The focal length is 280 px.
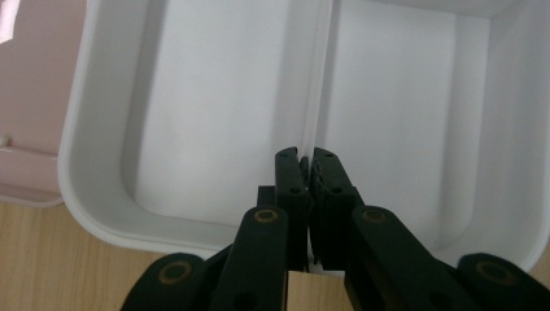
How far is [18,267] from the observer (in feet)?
0.792

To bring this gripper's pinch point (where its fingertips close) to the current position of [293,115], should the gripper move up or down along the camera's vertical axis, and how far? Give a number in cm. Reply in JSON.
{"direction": "up", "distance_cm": 3.4}

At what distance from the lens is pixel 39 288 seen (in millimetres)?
240

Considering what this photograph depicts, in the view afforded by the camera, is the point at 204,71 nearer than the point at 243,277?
No

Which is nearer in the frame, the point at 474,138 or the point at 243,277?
the point at 243,277

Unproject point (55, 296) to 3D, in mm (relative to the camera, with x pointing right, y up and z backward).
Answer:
(-188, -120, -239)

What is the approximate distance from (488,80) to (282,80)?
140 mm

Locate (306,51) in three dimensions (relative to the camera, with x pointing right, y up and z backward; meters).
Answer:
(0.021, 0.070, -0.187)

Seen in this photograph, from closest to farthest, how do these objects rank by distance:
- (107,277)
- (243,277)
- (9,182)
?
(243,277) → (9,182) → (107,277)

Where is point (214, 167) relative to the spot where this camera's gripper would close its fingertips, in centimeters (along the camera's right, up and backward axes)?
(-4.8, 0.0, -6.7)

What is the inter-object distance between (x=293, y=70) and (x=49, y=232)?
24.7 cm

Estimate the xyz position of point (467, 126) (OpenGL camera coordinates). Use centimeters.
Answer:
(13.1, 2.0, -19.0)

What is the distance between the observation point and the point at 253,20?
0.617 ft

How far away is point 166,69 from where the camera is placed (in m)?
0.183

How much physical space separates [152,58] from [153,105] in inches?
1.21

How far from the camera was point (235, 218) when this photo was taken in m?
0.180

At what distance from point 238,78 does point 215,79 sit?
0.014 m

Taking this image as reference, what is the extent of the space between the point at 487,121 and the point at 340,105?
9.9cm

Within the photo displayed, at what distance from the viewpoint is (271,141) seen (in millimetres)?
184

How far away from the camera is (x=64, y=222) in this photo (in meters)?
0.242

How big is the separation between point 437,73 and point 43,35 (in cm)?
24.5

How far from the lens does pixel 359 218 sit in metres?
0.072

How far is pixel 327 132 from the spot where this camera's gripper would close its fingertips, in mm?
80

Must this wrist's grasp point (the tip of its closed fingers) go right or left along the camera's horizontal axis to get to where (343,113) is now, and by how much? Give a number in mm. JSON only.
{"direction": "right", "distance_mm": 35}

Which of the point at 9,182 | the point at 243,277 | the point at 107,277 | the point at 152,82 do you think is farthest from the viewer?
the point at 107,277

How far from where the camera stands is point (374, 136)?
0.615ft

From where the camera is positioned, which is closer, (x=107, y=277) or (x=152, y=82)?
(x=152, y=82)
